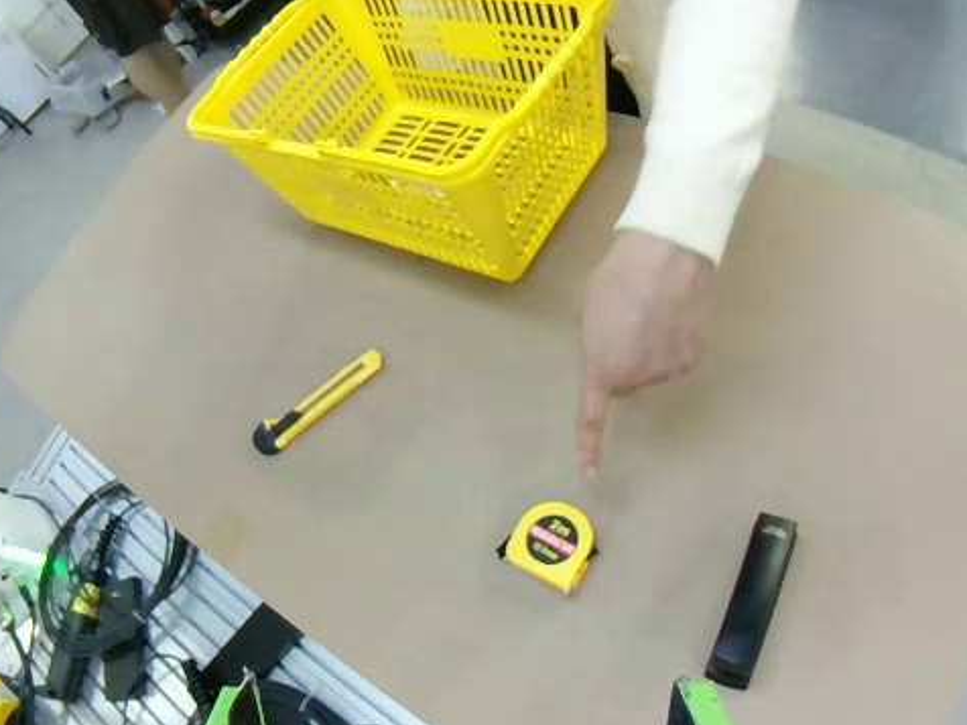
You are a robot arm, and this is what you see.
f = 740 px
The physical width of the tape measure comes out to 0.06 metres.
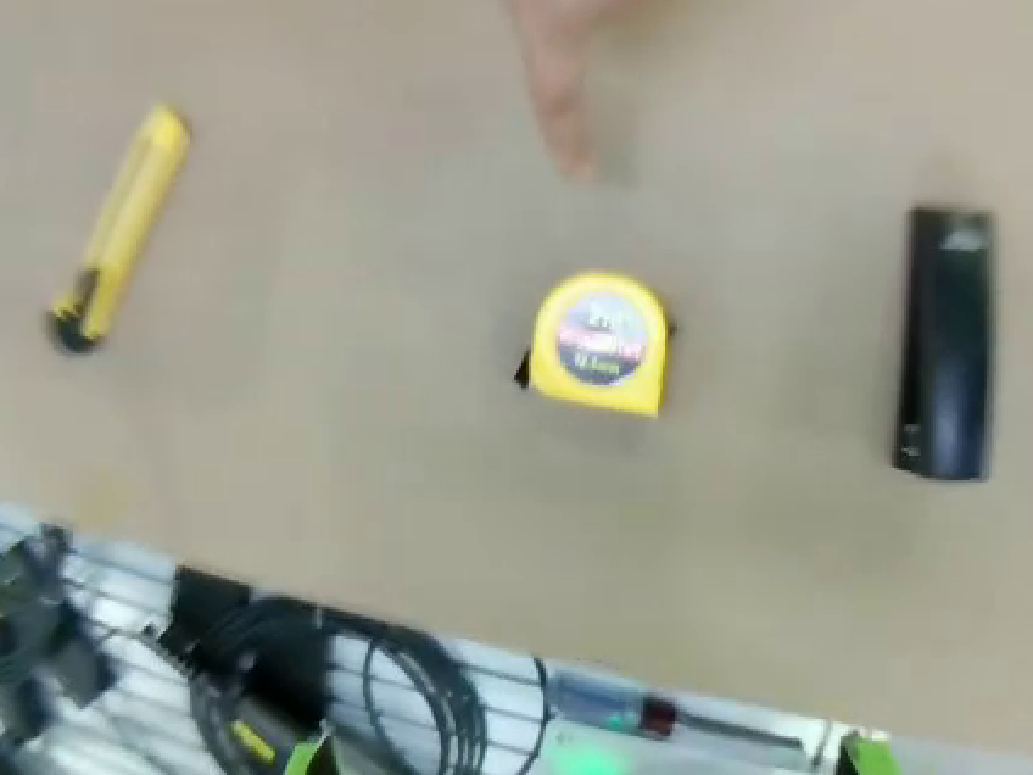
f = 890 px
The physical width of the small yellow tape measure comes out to 0.06 metres.
